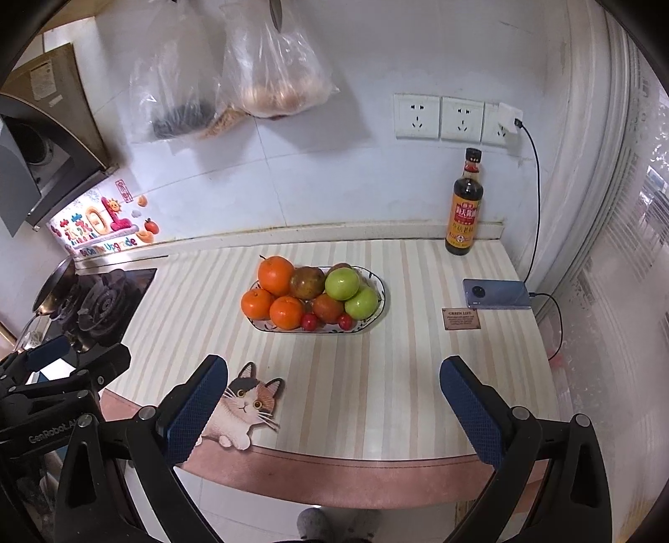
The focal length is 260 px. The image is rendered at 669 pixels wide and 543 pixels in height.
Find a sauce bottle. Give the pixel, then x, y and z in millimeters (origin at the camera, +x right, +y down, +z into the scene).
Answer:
[465,209], at (268, -150, 462)

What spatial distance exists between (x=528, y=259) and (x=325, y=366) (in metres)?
0.52

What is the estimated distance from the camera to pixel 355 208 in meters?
0.58

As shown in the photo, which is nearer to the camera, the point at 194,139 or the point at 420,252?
the point at 194,139

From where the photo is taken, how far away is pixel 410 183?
0.51 metres

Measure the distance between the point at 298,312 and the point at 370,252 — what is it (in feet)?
0.79

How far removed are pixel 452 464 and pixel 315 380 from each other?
0.27 m

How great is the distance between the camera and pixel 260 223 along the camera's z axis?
0.64 metres

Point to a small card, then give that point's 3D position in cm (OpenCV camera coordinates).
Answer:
[460,318], at (24.3, 6.8, 45.1)

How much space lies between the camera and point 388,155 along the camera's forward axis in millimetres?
467

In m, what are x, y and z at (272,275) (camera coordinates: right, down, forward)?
(-0.116, -0.015, 0.486)

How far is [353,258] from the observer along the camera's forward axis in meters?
0.59

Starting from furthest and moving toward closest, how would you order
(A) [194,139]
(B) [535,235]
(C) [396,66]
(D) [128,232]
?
(D) [128,232]
(B) [535,235]
(A) [194,139]
(C) [396,66]

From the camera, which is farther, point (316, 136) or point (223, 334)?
point (223, 334)

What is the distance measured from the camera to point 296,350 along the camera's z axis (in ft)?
1.50

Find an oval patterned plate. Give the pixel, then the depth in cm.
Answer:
(379, 307), 46.6 cm

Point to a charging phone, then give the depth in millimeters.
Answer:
(498, 293), 465 millimeters

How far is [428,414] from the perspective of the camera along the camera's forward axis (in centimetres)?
34.9

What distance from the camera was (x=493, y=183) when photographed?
1.551 feet

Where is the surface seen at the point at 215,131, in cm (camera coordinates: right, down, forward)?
(-22.5, -29.0, 39.4)

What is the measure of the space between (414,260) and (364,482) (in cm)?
45.6
